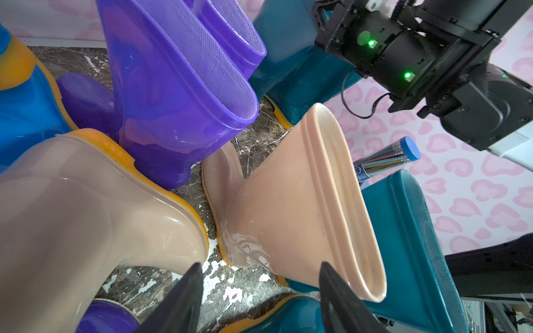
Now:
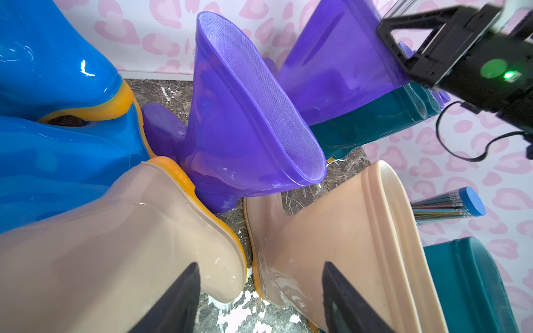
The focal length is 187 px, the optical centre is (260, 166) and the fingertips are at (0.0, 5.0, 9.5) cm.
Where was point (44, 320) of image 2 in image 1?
out of view
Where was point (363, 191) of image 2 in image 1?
[302, 134]
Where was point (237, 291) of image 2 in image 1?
[201, 262]
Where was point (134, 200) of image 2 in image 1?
[50, 173]
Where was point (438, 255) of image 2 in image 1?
[377, 188]
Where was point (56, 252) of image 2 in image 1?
out of view
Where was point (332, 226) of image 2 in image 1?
[279, 175]
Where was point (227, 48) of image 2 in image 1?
out of view
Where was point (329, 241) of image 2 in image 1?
[277, 190]
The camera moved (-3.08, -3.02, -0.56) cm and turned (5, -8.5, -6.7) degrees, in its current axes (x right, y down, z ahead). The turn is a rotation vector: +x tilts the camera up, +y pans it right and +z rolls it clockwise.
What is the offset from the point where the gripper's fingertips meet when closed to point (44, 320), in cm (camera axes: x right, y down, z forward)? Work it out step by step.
In image 1: out of view, so can't triangulate
Depth by eye: about 10.1 cm
Right of the camera: about -11.8 cm
Down from the camera: about 7.9 cm
Offset = (right, down, depth) - fingertips = (-11.8, 7.9, 10.1) - (0.0, 5.0, 9.5) = (-11.8, 2.9, 0.6) cm
If I closed now, would that point be between the fingertips? no
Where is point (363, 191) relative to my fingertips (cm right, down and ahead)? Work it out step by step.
In image 1: (302, 134)
Lens distortion: small, but non-square pixels can throw off triangulation
Depth by eye: about 18.7 cm
Right of the camera = (x - centre x) * depth / focal length = (363 - 260) * 18.7 / 187 = 10.3 cm
Down from the camera = (y - centre y) * depth / focal length = (191 - 166) * 18.7 / 187 = 2.5 cm
Offset = (right, down, depth) - fingertips = (10.3, 2.5, 18.7) - (0.0, 5.0, 9.5) = (10.3, -2.5, 9.2) cm
If I closed now, would that point be between the fingertips? no
